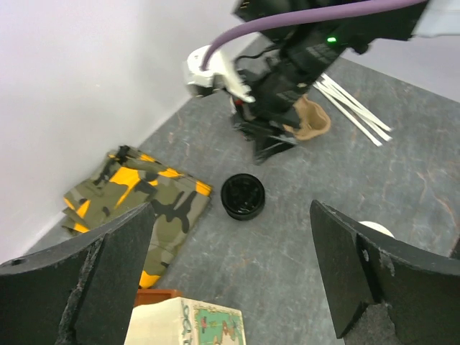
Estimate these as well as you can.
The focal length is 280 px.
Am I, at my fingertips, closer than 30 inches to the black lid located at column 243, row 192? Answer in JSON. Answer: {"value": true}
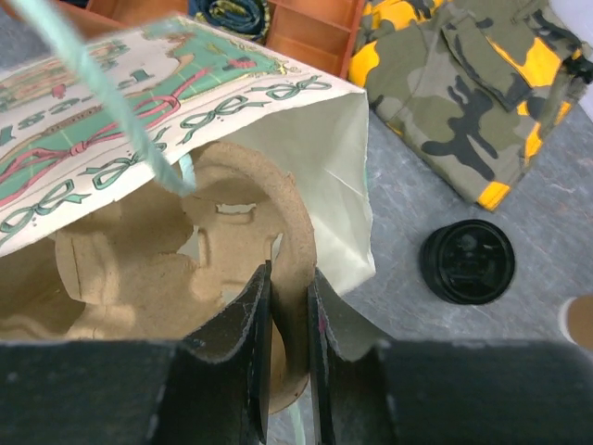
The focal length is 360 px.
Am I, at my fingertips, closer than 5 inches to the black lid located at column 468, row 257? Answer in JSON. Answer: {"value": false}
